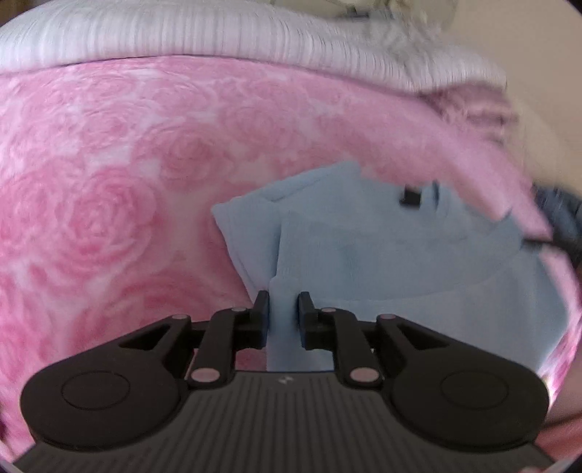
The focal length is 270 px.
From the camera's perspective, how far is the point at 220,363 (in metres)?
0.066

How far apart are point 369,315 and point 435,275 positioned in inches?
4.12

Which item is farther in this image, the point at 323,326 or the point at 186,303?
the point at 186,303

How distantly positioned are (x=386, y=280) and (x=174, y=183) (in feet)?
0.687

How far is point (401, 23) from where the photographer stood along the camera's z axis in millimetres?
823

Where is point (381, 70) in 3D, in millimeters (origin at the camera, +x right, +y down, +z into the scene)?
(249, -438, 595)

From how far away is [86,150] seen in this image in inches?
9.01

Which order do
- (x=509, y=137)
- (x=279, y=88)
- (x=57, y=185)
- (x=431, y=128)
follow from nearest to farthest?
(x=57, y=185), (x=279, y=88), (x=431, y=128), (x=509, y=137)

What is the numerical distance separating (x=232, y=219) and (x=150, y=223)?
0.221 feet

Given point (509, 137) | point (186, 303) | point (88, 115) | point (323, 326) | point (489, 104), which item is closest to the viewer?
point (323, 326)

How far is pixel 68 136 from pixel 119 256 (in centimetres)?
20.4

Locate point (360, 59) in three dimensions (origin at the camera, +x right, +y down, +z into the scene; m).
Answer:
(0.185, -0.444, 0.564)

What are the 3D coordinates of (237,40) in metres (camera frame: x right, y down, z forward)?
(-0.101, -0.401, 0.452)

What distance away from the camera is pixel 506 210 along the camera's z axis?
461mm

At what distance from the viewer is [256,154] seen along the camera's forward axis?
0.984 ft

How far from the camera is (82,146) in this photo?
231 millimetres

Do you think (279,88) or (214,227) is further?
(279,88)

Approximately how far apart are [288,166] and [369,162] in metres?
0.137

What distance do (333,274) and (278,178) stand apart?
126 mm

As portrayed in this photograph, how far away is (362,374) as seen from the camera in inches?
2.41

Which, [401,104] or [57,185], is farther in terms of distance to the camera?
[401,104]

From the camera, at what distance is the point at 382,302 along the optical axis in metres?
0.211

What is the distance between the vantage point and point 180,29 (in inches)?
15.52
